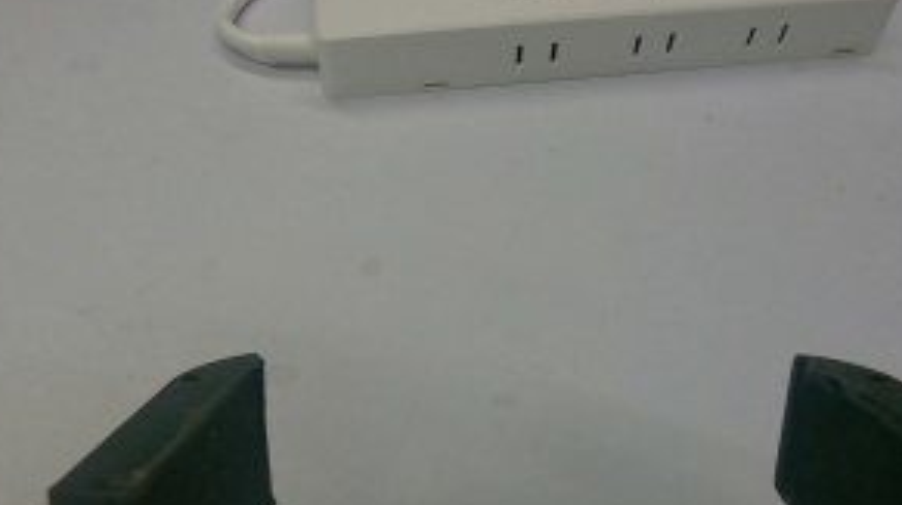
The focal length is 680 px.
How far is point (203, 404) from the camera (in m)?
0.08
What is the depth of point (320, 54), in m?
0.23
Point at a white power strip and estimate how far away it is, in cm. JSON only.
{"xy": [413, 32], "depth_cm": 22.9}
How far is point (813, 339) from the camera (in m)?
0.19
